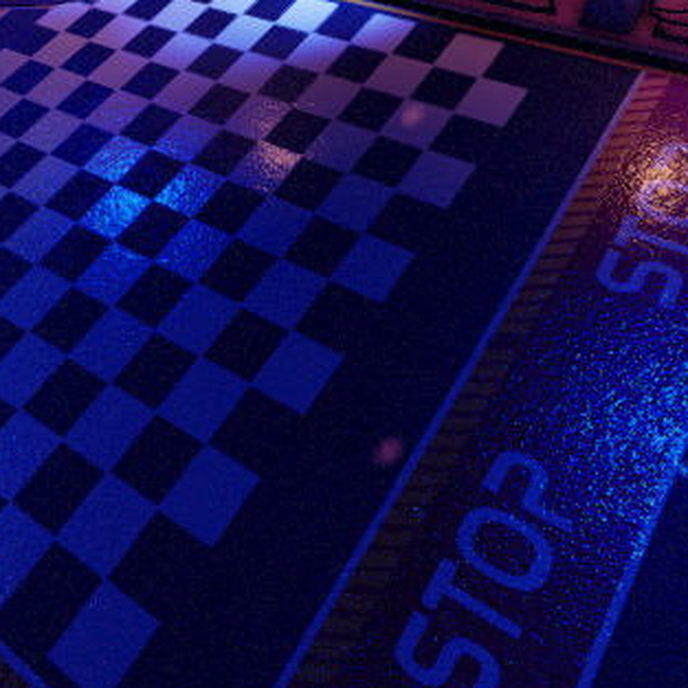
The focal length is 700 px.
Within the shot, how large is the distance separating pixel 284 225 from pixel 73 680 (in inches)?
245

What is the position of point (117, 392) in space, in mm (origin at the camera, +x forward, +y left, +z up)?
(9974, 3023, -587)

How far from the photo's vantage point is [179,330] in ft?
33.6

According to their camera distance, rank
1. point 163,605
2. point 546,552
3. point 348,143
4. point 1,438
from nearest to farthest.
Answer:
1. point 546,552
2. point 163,605
3. point 1,438
4. point 348,143

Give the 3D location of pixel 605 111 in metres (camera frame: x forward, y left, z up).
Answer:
(10.33, -4.10, 3.65)

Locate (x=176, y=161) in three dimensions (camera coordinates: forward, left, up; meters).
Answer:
(12.02, 2.82, 3.17)

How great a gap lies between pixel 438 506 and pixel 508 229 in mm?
3978

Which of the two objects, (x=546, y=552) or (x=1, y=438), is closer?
(x=546, y=552)

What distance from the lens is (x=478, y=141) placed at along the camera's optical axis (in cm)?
1064

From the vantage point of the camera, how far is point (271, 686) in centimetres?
774

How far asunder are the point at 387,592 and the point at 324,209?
5.54 m

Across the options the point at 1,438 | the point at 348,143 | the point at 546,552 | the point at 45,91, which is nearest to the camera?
the point at 546,552

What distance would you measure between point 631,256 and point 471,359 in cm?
260

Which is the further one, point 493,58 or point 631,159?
point 493,58

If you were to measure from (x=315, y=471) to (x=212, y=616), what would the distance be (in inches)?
73.2

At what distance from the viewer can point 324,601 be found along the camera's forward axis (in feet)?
26.2

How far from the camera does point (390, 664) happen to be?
753cm

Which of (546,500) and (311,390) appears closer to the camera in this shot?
(546,500)

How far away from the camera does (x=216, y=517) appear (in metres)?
8.76

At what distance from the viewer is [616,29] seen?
1076cm

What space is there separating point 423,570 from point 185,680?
8.87 ft

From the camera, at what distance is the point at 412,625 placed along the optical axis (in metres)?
7.65

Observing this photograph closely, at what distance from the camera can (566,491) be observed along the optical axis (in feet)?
25.8
